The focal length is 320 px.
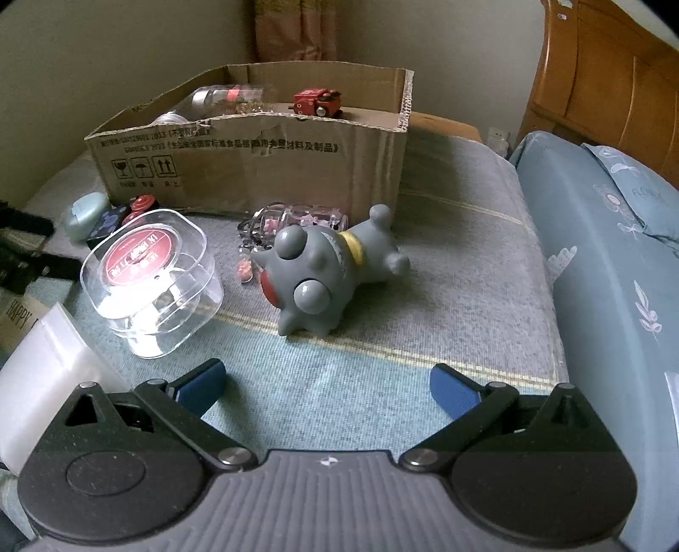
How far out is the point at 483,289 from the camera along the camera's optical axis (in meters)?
0.188

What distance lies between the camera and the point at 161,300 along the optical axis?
13.5 cm

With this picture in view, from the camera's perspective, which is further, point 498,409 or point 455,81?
point 455,81

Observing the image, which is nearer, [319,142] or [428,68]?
[319,142]

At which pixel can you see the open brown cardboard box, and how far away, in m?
(272, 170), 0.181 m

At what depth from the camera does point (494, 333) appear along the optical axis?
0.550 feet

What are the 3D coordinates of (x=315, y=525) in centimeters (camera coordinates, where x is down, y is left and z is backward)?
(3.6, 0.2, -3.9)

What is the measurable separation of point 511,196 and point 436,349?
206mm

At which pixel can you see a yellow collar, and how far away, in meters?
[353,248], 0.153 meters

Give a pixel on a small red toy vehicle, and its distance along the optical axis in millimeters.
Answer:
(317, 102), 290 millimeters

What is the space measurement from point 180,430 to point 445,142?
377mm

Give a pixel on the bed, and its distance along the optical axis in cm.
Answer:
[601,283], 38.3 cm

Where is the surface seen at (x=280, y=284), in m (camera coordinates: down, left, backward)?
(-0.004, 0.024, -0.149)

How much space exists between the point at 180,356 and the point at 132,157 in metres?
0.156

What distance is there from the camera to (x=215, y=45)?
0.585 metres

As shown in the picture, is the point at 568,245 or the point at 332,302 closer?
the point at 332,302

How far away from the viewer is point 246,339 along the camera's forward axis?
6.34 inches

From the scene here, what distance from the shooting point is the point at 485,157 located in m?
0.313

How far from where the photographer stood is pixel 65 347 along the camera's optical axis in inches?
4.17

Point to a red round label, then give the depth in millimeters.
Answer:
(138, 254), 145 millimeters

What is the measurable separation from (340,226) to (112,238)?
0.139m

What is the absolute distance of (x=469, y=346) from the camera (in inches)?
6.37
